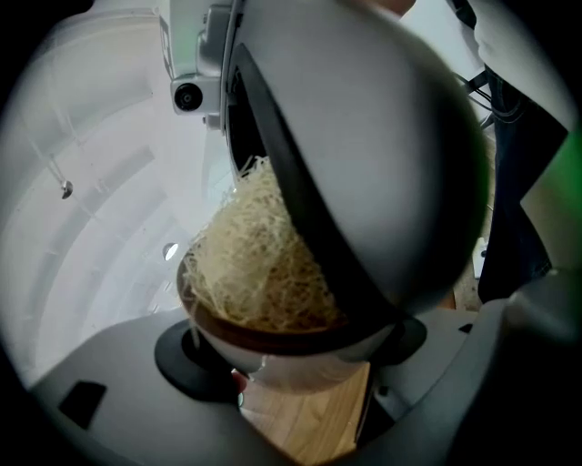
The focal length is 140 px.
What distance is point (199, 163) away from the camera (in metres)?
1.919

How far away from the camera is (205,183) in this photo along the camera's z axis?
95.29 inches

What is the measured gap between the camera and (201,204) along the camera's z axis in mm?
2885

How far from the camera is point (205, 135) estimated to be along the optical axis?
1.507 metres

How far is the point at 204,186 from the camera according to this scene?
2422mm

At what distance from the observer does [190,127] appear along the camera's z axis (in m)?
1.408

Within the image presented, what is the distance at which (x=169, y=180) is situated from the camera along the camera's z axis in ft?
7.704
